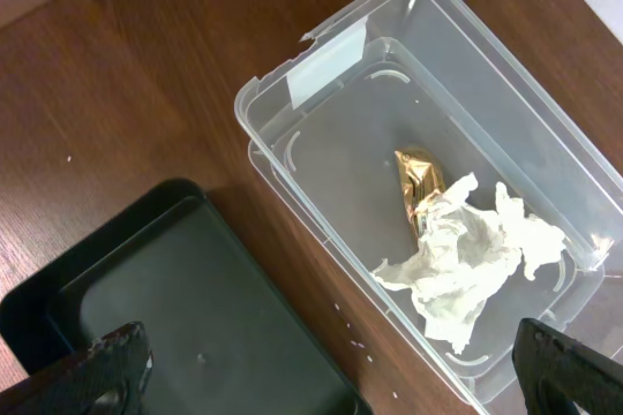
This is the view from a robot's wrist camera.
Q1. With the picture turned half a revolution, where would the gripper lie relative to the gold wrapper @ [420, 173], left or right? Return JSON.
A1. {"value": "right"}

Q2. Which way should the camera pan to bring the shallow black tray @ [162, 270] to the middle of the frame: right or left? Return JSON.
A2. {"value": "left"}

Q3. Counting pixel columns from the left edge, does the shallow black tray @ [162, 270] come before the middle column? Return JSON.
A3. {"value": "yes"}

